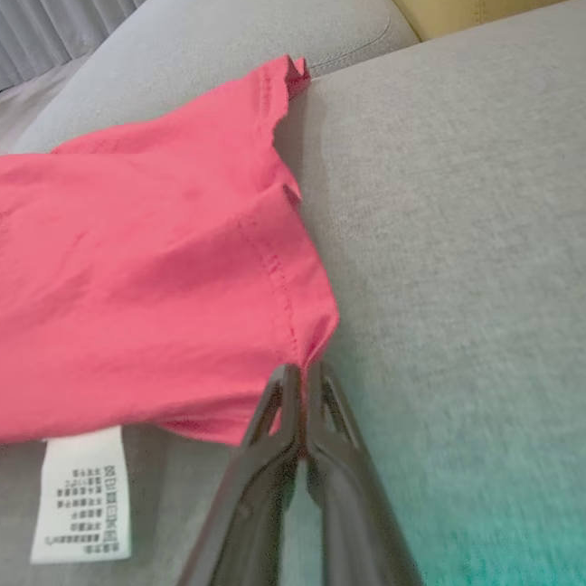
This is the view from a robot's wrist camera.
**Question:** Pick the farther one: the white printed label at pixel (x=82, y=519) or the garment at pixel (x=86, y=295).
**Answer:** The garment

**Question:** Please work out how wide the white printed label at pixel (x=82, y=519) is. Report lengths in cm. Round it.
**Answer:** About 2 cm

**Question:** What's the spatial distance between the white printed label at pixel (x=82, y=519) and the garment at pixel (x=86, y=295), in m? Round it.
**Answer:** About 0.10 m

